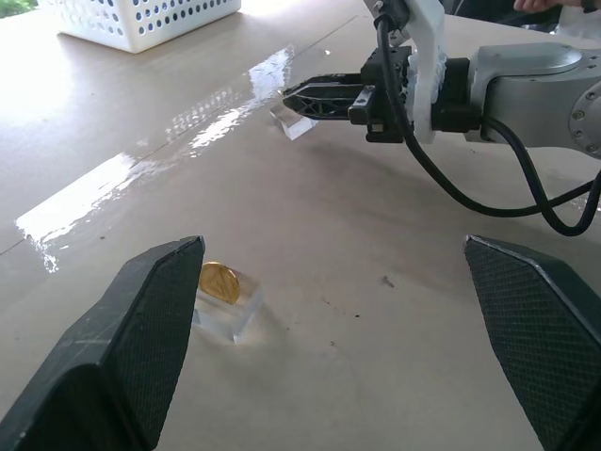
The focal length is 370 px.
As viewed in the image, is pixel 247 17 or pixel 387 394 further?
pixel 247 17

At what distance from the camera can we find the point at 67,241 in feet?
0.77

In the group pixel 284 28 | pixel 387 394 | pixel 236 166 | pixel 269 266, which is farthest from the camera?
pixel 284 28

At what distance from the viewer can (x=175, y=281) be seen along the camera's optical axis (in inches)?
3.18

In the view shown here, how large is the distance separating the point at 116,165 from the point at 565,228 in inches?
12.36

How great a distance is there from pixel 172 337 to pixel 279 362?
0.373 feet

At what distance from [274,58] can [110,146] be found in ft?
0.74

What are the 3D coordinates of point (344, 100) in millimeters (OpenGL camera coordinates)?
(32, 91, -268)

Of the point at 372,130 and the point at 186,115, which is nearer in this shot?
the point at 372,130

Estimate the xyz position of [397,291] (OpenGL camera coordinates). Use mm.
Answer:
(55, -37, -209)

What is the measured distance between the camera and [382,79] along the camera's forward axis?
0.23m

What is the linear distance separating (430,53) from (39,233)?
0.880ft

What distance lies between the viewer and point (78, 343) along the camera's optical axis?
5.8 centimetres

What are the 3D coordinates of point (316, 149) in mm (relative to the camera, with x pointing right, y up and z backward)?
(13, 63, -306)

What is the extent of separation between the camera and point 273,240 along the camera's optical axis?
0.24 meters

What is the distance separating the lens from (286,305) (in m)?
0.20

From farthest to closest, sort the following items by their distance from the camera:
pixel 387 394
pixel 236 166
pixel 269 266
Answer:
pixel 236 166
pixel 269 266
pixel 387 394

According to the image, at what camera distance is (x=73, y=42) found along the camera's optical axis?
1.627ft

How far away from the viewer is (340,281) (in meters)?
0.21

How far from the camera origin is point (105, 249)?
0.23m

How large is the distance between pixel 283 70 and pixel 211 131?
0.14m

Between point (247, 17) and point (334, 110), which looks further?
point (247, 17)

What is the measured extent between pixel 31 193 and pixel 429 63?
0.29 metres
